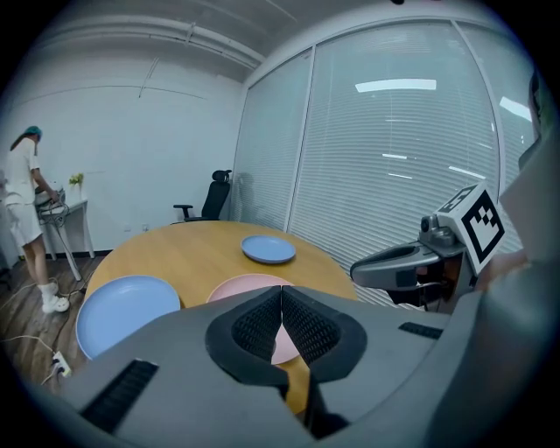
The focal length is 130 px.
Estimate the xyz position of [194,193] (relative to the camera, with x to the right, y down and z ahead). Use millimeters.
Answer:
(-1200, -407, 1634)

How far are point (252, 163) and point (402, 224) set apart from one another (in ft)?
4.700

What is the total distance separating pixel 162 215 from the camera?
1458mm

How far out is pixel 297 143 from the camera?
91.7cm

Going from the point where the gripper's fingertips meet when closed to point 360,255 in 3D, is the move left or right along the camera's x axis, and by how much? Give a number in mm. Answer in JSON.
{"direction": "right", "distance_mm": 423}

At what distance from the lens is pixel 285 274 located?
1.564 feet

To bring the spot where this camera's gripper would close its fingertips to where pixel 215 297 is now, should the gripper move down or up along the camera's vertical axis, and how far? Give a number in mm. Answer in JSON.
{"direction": "down", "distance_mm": 133}

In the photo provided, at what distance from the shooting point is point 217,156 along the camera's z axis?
161.9 centimetres

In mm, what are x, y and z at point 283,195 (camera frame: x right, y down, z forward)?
(16, -223, 1058)

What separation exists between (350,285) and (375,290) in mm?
257

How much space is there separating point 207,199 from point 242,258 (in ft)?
4.888

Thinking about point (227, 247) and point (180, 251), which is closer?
point (180, 251)

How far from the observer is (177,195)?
59.43 inches

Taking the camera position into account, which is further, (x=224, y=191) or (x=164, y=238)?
(x=224, y=191)

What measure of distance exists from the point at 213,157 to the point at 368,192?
1859 mm

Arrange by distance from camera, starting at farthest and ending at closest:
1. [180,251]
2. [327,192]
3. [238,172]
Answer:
[238,172]
[327,192]
[180,251]

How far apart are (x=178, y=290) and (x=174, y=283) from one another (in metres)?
0.034

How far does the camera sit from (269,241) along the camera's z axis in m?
0.710

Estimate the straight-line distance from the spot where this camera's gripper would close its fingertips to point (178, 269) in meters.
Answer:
0.445

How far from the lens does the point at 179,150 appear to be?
1349 millimetres

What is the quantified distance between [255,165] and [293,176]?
617 mm

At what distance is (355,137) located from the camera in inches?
24.30

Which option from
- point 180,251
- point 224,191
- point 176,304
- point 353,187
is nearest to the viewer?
point 176,304

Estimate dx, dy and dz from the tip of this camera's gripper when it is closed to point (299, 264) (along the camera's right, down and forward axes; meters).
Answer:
(0.073, 0.129, 0.450)

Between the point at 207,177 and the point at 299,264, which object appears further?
the point at 207,177

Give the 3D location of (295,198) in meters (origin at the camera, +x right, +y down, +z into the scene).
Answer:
(0.105, -0.184, 0.963)

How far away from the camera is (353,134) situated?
0.624 metres
